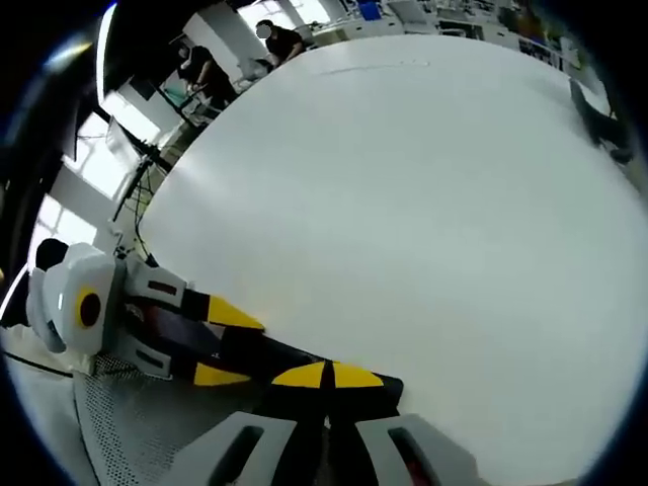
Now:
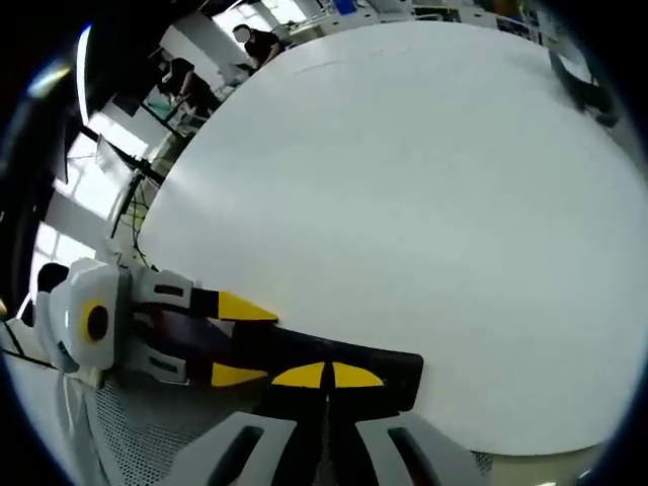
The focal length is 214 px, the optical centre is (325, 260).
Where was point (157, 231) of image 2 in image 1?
[159, 220]
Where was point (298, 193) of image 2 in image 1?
[300, 201]
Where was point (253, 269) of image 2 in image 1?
[248, 272]
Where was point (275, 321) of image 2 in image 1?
[262, 330]
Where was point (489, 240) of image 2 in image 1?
[485, 269]
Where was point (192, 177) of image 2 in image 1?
[200, 170]
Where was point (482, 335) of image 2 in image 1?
[466, 364]
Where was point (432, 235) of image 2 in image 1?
[428, 258]
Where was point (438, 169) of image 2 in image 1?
[443, 191]
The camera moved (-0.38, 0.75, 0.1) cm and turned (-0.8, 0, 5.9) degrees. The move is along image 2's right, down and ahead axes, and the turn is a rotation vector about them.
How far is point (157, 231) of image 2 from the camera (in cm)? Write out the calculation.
In image 1: (159, 220)
Lens distortion: too large to triangulate
Depth by eye: about 40.7 cm
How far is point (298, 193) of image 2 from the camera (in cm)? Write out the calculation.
In image 1: (300, 201)
Lens distortion: small
Without the rotation = (300, 201) rotated by (0.8, 0, -5.9) degrees = (294, 201)
Disparity in y = 201 - 193 = 8 px, too small to triangulate
Depth by eye: about 21.0 cm
